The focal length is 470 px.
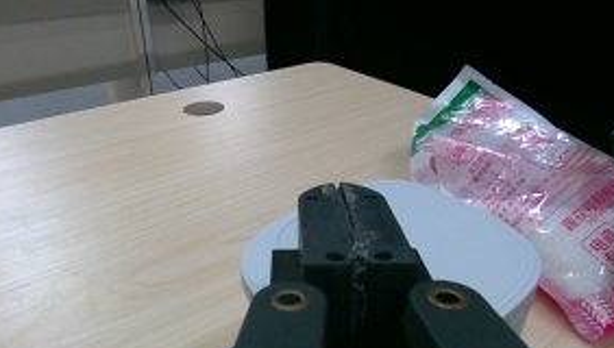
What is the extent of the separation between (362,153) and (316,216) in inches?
14.28

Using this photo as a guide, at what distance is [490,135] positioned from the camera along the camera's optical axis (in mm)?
355

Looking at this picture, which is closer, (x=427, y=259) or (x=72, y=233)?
(x=427, y=259)

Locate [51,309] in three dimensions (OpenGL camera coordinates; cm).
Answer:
(-15.2, -8.1, -27.4)

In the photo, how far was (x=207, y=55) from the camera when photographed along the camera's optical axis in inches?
67.07

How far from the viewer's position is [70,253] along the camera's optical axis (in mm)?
322

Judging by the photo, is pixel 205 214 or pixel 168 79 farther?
pixel 168 79

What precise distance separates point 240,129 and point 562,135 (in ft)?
1.025

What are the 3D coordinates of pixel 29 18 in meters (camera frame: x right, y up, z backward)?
(-0.817, 0.457, -1.385)

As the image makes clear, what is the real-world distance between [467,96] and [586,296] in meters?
0.192

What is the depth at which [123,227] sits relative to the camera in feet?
1.153

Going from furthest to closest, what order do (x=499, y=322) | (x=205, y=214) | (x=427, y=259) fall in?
(x=205, y=214), (x=427, y=259), (x=499, y=322)

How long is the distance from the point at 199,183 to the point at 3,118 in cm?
138.1

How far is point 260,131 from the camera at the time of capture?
1.678 feet

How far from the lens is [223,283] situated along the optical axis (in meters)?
0.299

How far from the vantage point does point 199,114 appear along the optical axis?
556mm

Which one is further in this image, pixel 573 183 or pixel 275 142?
pixel 275 142

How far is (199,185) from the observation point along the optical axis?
1.340 ft

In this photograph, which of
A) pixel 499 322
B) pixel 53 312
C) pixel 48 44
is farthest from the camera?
pixel 48 44

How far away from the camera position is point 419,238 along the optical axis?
0.495ft

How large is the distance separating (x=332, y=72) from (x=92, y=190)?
1.354 feet

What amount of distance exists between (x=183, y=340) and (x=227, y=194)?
0.157 meters

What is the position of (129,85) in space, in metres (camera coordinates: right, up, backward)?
(-0.606, 0.300, -1.613)
